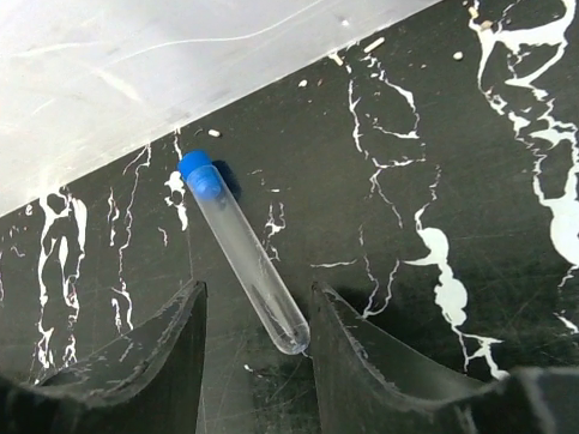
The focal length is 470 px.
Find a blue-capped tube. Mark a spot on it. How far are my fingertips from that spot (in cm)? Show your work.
Where the fingertips would meet: pixel (259, 296), depth ≈ 14.9 cm
Blue-capped tube: pixel (279, 314), depth ≈ 16.0 cm
Ahead = object depth - fingertip depth = 16.0 - 14.9 = 1.1 cm
Right of the fingertips ≈ 0.7 cm
Down from the fingertips ≈ 0.8 cm
Straight-line distance = √(ahead² + right² + down²) = √(1.1² + 0.7² + 0.8²) = 1.5 cm
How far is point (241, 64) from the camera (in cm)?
16.3
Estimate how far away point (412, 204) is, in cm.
14.1
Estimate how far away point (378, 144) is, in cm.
15.0
